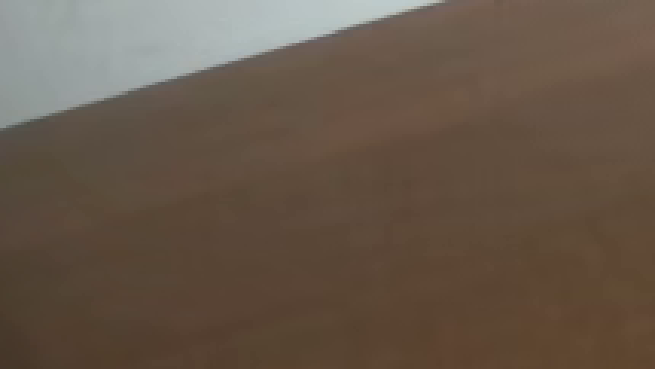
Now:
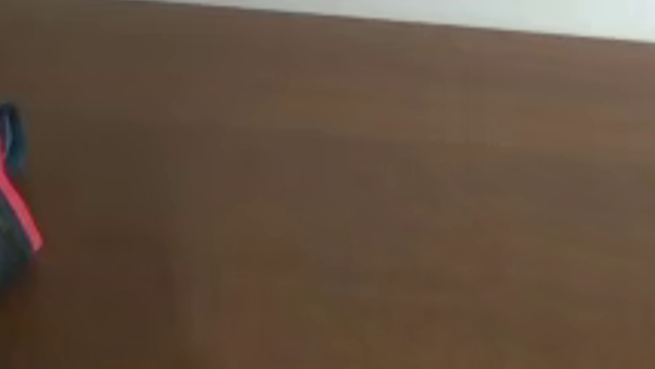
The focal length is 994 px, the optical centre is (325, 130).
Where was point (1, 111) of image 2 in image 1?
out of view
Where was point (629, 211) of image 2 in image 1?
[452, 170]
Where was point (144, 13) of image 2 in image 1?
out of view
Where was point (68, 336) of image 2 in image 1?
out of view
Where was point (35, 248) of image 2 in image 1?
out of view
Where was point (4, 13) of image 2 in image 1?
out of view
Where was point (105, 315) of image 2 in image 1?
out of view
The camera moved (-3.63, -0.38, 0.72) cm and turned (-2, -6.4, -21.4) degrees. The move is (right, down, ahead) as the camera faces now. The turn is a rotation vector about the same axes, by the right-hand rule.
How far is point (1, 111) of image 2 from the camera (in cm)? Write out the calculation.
Same point in image 1: out of view, so can't triangulate
Depth ≈ 44.5 cm
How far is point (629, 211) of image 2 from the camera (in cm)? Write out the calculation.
Same point in image 1: (452, 170)
Lens distortion: small
Corrected for the turn = (452, 170) rotated by (2, 6.4, 21.4) degrees = (547, 202)
Parallax in x = 547 − 629 = -82 px
Pixels from centre = 547 − 325 = 222 px
Depth = (focal length × move right − pixels from centre × move ahead) ÷ parallax = (994 × (-3.63) − 222 × 0.72) ÷ (-82) = (-3608.22 − 159.84) ÷ (-82) = -3768.06 ÷ (-82) = 46.0 cm
